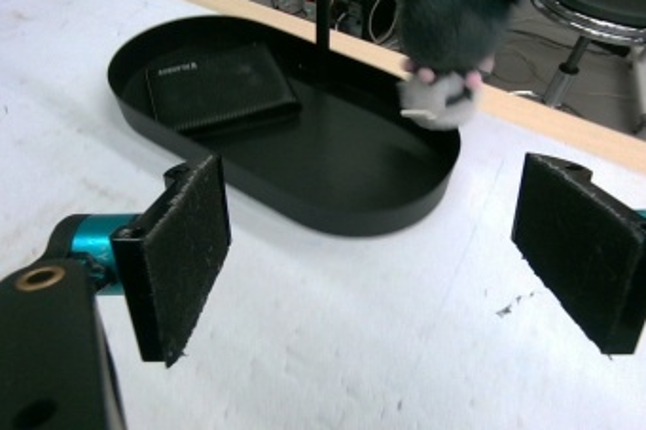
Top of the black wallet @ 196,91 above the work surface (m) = 0.020
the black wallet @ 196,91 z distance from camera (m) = 0.336
